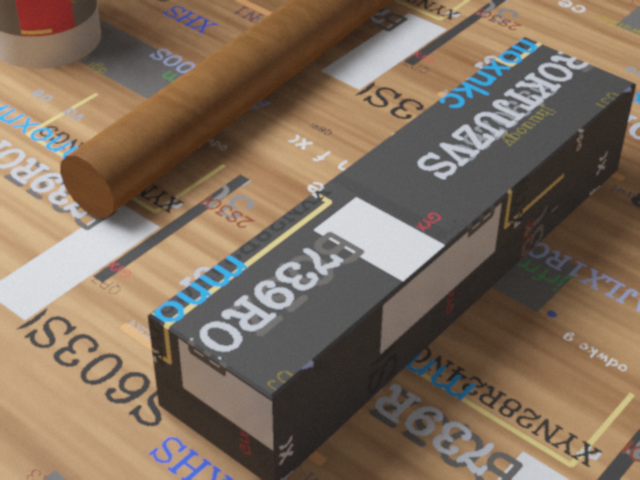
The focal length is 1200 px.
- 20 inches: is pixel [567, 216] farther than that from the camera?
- no
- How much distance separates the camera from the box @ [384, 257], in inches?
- 13.4 inches
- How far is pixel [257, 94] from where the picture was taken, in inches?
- 17.6 inches
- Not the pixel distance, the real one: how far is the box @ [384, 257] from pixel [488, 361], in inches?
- 2.0 inches
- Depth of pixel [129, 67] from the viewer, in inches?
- 19.0 inches
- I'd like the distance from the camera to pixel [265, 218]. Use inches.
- 16.3 inches
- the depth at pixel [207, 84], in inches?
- 16.9 inches
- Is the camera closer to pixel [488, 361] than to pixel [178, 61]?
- yes
